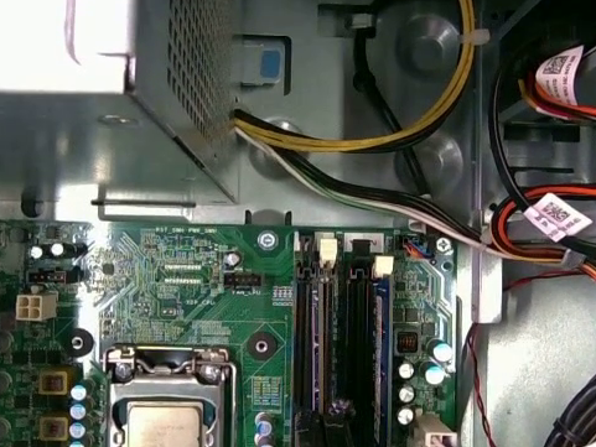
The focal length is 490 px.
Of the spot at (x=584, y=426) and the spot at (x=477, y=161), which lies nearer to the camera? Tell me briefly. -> That's the spot at (x=584, y=426).
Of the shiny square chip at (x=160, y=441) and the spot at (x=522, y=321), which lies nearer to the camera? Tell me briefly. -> That's the shiny square chip at (x=160, y=441).
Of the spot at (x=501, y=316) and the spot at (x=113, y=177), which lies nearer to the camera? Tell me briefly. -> That's the spot at (x=113, y=177).
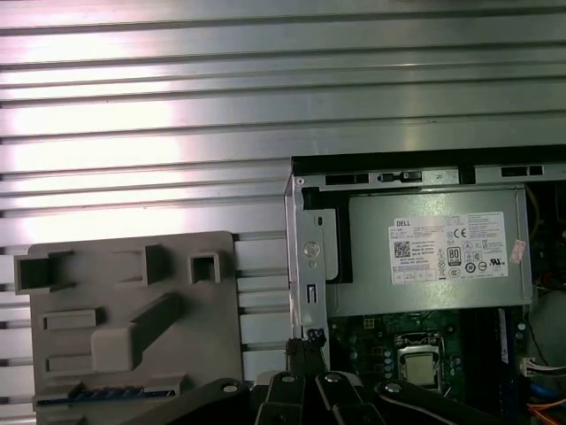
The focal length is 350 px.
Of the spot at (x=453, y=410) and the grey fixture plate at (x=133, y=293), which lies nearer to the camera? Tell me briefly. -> That's the spot at (x=453, y=410).
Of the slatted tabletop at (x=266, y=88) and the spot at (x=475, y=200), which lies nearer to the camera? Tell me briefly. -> That's the spot at (x=475, y=200).
